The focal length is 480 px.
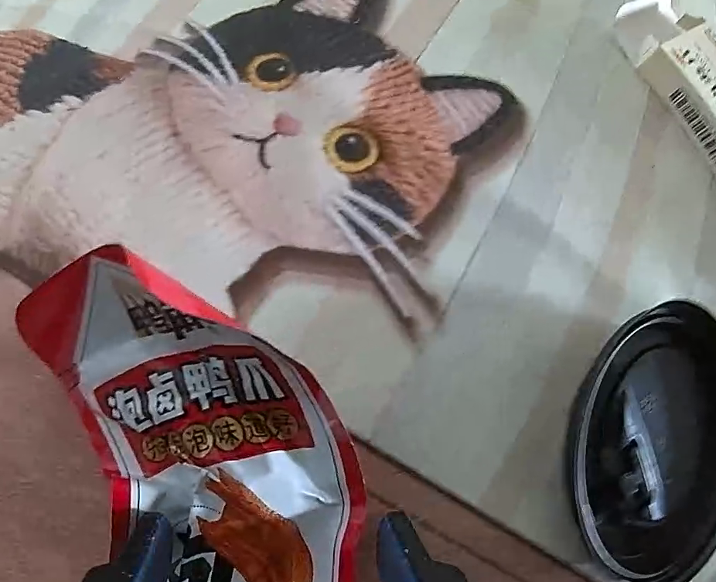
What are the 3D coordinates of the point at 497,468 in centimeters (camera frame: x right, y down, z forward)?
(4.0, 4.7, 12.1)

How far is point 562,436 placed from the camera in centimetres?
12.4

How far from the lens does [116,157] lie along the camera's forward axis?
0.427 ft

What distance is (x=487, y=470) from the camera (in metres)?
0.121

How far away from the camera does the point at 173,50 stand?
0.454 ft

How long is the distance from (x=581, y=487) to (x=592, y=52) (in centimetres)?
15.3

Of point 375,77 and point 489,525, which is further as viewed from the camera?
point 375,77

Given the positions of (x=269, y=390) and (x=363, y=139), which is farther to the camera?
(x=363, y=139)

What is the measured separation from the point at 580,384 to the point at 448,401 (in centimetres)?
4.2

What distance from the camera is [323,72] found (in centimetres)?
13.9

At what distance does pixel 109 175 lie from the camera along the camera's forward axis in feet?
0.423

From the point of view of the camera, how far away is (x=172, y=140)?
132mm

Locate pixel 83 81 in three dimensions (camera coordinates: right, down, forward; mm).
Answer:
(-89, -80, 135)

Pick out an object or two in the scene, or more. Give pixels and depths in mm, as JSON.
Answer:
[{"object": "cat-print table mat", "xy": [191, 128], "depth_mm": 133}]

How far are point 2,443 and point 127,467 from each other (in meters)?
0.053

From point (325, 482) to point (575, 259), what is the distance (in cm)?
9.7

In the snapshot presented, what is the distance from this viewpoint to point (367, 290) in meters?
0.127
